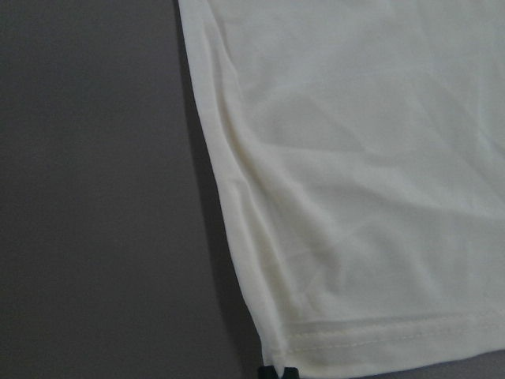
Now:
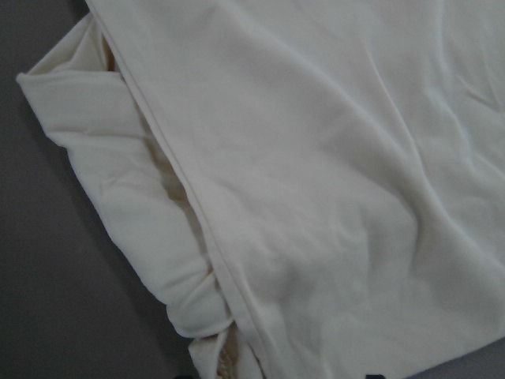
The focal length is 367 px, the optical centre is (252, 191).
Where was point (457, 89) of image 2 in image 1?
out of view
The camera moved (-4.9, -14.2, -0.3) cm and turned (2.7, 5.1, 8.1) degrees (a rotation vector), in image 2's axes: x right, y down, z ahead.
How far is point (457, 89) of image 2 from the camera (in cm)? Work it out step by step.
Same point in image 1: out of view, so can't triangulate
Estimated depth ≈ 19.8 cm
